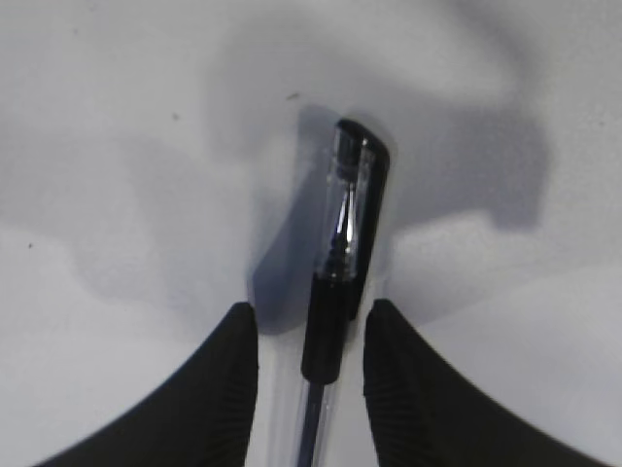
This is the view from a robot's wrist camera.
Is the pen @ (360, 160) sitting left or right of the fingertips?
right

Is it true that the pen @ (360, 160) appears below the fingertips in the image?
no

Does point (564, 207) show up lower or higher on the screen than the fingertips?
higher

